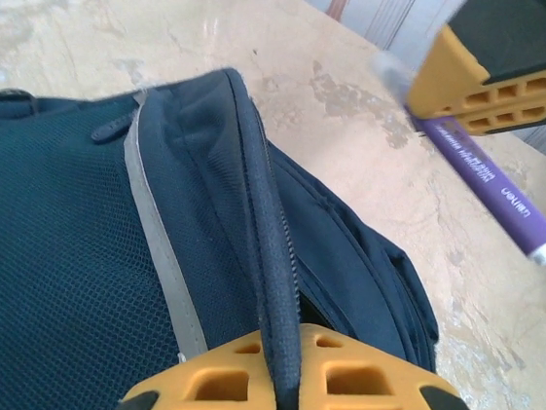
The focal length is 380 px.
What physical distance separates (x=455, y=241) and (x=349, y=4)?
495 millimetres

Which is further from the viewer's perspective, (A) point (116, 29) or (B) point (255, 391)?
(A) point (116, 29)

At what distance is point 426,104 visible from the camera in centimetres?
17.8

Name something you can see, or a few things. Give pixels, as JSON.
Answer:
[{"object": "marker", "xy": [486, 177]}, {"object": "bag", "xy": [72, 216]}]

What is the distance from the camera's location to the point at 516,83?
0.492ft

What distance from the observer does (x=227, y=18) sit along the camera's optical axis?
1.717ft

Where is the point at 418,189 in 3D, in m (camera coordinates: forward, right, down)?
(0.416, 0.162, -0.017)

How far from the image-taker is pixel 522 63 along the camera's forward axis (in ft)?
0.477

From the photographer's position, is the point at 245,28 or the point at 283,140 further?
the point at 245,28

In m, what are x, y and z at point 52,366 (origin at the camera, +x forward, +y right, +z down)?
(0.154, -0.089, 0.065)

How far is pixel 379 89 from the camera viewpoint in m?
0.531

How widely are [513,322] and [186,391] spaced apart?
367 millimetres

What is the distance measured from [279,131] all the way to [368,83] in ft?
0.661

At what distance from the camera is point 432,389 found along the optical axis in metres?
0.061

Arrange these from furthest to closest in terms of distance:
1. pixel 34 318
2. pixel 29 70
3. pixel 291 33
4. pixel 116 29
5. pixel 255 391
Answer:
1. pixel 291 33
2. pixel 116 29
3. pixel 29 70
4. pixel 34 318
5. pixel 255 391

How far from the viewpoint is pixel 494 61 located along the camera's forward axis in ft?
0.495

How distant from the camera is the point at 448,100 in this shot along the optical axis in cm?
16.7

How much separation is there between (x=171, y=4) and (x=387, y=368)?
54.8 cm
